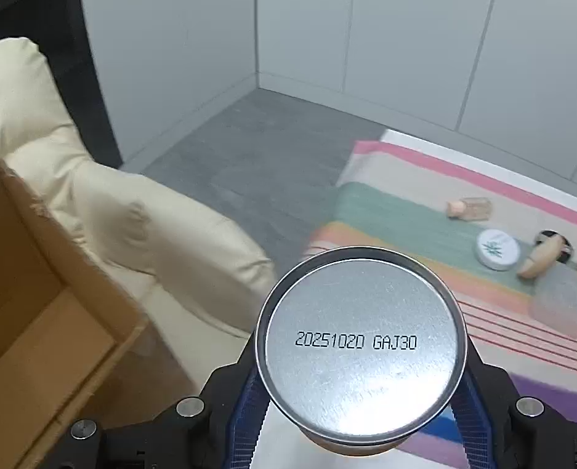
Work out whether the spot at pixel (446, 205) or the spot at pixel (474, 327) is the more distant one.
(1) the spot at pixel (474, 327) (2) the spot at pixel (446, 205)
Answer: 2
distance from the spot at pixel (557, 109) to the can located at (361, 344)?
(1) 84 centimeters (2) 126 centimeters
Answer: 2
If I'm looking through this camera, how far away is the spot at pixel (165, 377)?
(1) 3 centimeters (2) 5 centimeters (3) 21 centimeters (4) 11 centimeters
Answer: 3
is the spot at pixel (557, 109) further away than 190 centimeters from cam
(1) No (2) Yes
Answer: 1
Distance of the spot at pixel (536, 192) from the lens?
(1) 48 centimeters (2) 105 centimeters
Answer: 1
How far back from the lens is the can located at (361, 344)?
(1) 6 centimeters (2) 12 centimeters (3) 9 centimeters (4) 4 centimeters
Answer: 3
